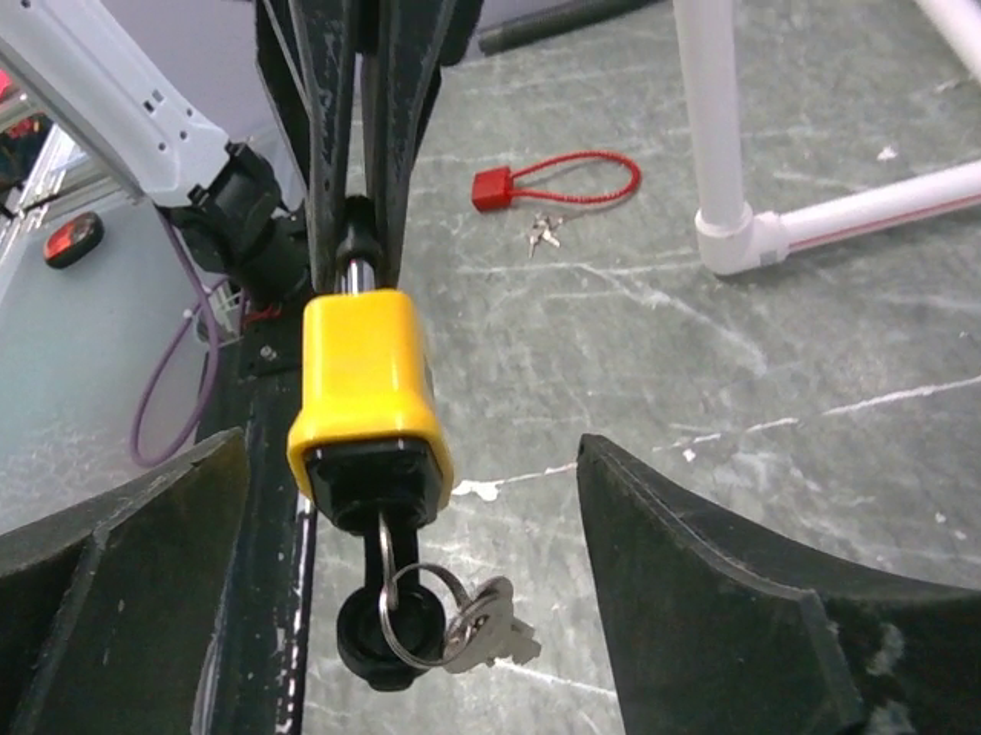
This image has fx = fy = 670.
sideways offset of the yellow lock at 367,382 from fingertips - left: 0.3 inches
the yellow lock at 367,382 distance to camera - 4.9 inches
